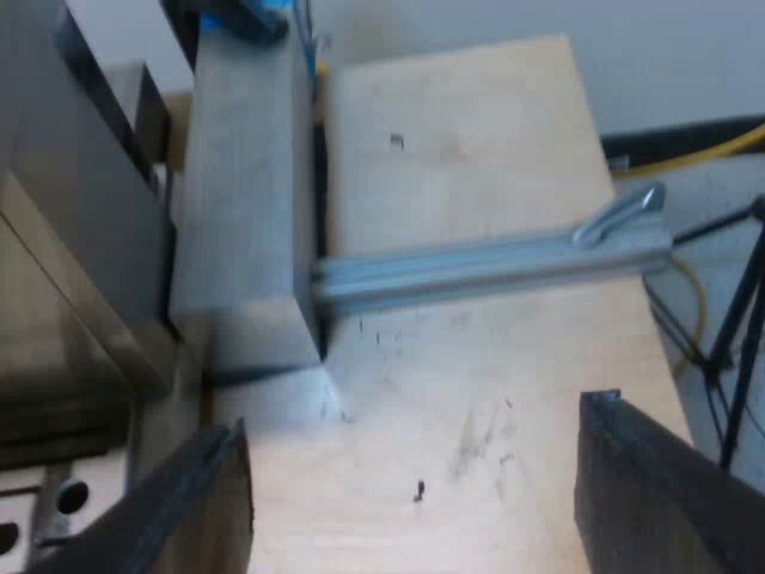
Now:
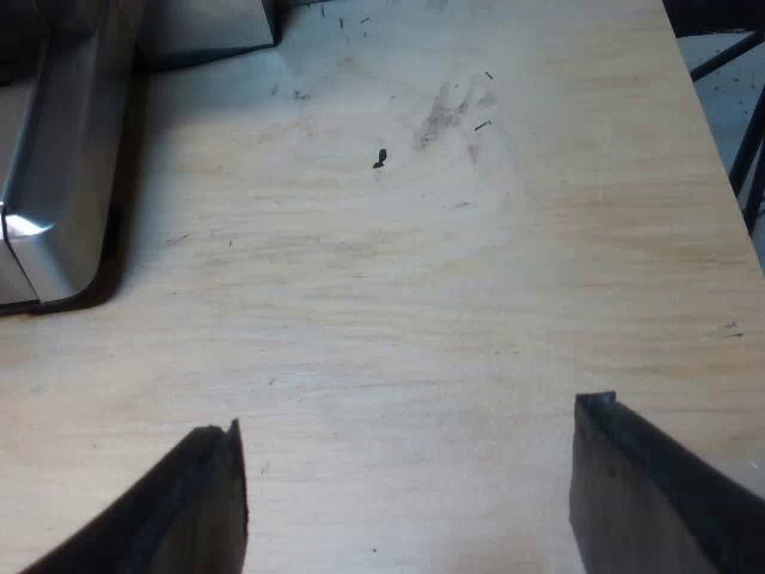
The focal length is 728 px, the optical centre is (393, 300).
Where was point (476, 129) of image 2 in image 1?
[501, 462]
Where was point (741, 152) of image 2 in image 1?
[732, 312]
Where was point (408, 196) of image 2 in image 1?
[445, 535]
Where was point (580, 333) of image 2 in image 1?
out of view
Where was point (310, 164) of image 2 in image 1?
[358, 495]
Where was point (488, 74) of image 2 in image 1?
[507, 403]
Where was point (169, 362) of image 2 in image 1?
out of view
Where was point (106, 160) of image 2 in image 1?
hidden
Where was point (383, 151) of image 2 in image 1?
[421, 483]
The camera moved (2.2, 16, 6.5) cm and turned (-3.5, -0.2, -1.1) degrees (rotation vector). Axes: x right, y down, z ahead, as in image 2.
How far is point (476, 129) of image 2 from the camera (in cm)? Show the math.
Same point in image 1: (501, 462)
Lens distortion: small
With the camera's turn undone = (501, 462) rotated by (3.5, 0.2, 1.1) degrees = (500, 418)
Disparity in y = 418 - 129 = 289 px
Pixels from centre = 418 - 300 = 118 px
Depth = (focal length * move down - pixels from centre * move ahead) / disparity = (728 * 16 - 118 * 6.5) / 289 = (11648 - 767) / 289 = 10881 / 289 = 37.7 cm
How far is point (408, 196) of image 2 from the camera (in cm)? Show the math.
Same point in image 1: (445, 535)
Lens distortion: small
With the camera's turn undone = (445, 535) rotated by (3.5, 0.2, 1.1) degrees = (443, 488)
Disparity in y = 488 - 196 = 292 px
Pixels from centre = 488 - 300 = 188 px
Depth = (focal length * move down - pixels from centre * move ahead) / disparity = (728 * 16 - 188 * 6.5) / 292 = (11648 - 1222) / 292 = 10426 / 292 = 35.7 cm
